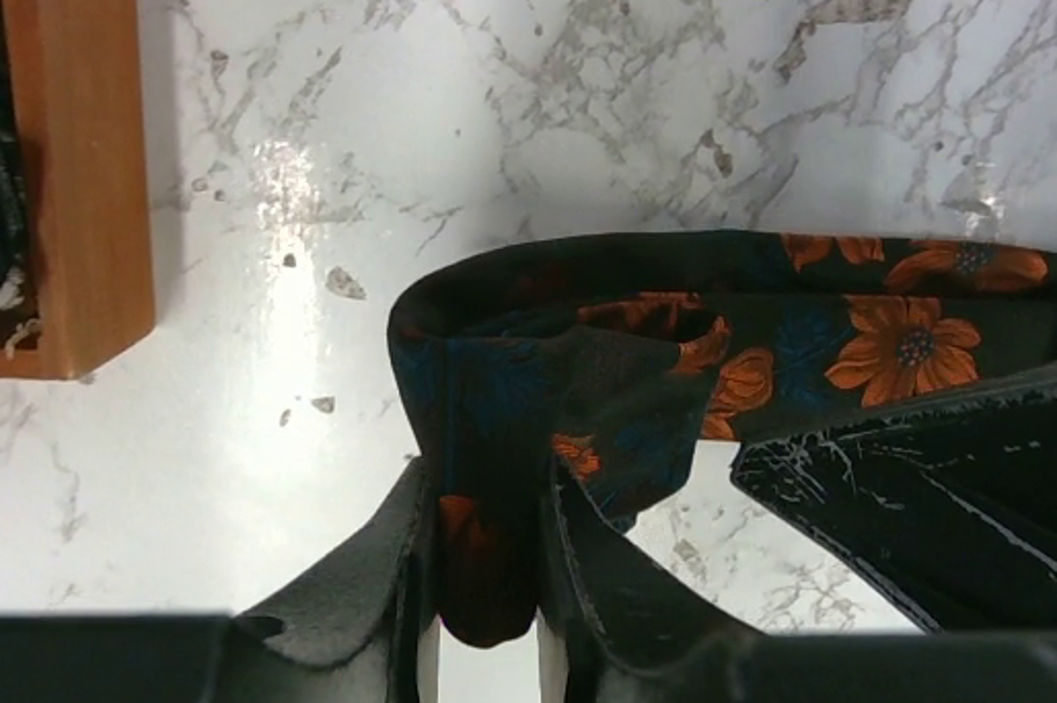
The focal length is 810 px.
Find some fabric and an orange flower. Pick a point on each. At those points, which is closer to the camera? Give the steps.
Fabric: at (605, 352), depth ≈ 14.2 cm
Orange flower: at (907, 352), depth ≈ 20.9 cm
Comparison: 14.2 < 20.9
Answer: fabric
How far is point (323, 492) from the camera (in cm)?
22.8
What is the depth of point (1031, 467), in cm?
13.7
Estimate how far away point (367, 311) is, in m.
0.214
